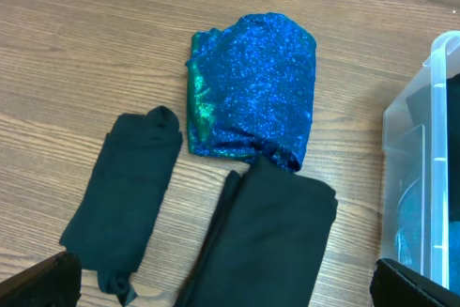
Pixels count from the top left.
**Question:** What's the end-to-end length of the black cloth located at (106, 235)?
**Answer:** 18.9 cm

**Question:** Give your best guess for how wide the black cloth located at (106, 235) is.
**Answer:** 9.0 cm

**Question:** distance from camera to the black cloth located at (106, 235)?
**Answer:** 34.7 cm

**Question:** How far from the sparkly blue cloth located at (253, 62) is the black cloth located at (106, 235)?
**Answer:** 26.8 cm

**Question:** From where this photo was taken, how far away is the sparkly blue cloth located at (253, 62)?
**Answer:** 37.4 cm

